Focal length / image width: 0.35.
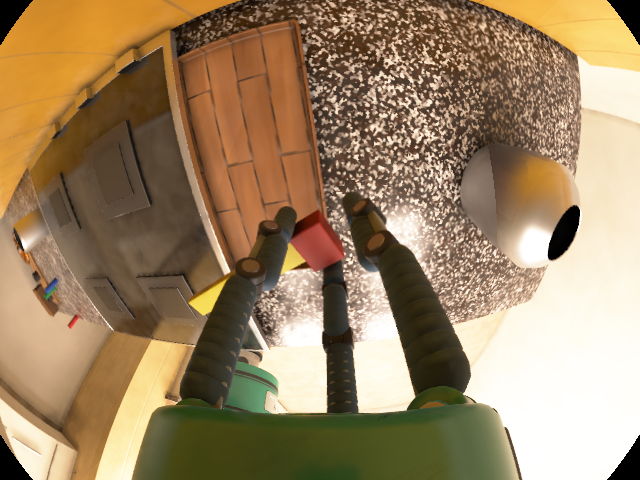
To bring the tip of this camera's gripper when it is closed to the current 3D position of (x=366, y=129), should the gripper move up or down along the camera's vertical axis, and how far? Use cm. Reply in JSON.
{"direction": "up", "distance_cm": 13.9}

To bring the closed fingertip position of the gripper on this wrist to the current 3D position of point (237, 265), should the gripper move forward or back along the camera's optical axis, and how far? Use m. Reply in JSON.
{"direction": "back", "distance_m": 0.071}

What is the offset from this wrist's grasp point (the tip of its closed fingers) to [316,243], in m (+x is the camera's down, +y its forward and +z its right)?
(0.008, -0.009, -0.005)

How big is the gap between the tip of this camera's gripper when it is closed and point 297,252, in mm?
27

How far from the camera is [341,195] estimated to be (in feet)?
1.031

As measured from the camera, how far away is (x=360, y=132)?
10.57 inches

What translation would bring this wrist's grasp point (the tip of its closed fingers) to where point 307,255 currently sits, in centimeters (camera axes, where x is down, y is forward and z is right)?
(1.7, -0.4, -1.2)

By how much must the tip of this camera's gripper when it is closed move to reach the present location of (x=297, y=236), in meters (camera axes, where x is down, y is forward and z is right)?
(0.003, -0.012, -0.018)

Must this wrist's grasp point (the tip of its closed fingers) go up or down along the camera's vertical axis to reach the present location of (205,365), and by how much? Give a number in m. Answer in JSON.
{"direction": "down", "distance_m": 0.043}

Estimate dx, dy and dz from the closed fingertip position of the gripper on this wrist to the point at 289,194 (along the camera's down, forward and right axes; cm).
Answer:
(-5.8, 14.4, -4.6)

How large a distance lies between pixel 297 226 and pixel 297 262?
0.108ft

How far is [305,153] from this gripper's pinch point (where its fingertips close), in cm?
15.9

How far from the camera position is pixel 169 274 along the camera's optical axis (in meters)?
0.356

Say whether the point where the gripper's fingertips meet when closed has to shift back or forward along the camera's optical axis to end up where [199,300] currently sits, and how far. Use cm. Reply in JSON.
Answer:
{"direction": "forward", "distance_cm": 3.8}

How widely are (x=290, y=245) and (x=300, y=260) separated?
0.016 metres

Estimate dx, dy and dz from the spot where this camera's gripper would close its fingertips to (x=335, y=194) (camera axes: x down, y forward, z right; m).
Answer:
(-0.059, 0.147, 0.019)

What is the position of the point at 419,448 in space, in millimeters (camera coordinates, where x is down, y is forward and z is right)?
(25, 17, 12)

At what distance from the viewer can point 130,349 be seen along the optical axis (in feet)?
3.217

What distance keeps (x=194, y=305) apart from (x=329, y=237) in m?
0.167

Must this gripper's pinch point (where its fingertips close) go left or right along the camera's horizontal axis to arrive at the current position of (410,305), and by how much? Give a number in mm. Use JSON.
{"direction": "right", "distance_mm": 23}
